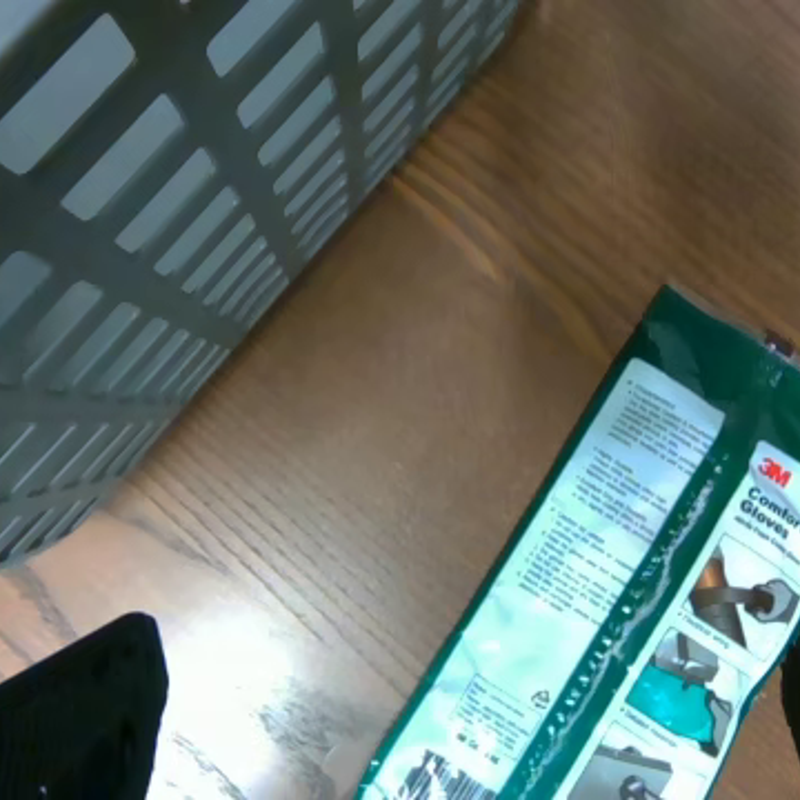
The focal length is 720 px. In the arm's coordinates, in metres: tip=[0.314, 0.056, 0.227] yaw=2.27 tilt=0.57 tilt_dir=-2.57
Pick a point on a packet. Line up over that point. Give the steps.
Packet: pixel (698, 510)
Where the gripper would land: (425, 532)
Gap right in the picture ≈ 0.124 m
Gap up in the picture ≈ 0.011 m
Picture right, in the arm's axes = (cos(yaw), sin(yaw)) = (cos(2.27), sin(2.27)) = (-0.644, 0.765)
Picture up, in the arm's axes = (-sin(yaw), cos(yaw)) = (-0.765, -0.644)
Move = gap right × picture right + gap up × picture up = 0.124 × (-0.644, 0.765) + 0.011 × (-0.765, -0.644) = (-0.088, 0.088) m
Target = tip + move = (0.314, 0.056) + (-0.088, 0.088) = (0.226, 0.144) m
Distance to move = √((-0.088)² + 0.088²) = 0.124 m
Lined up before moving (within 0.02 m)? 0.124 ≥ 0.02, so no
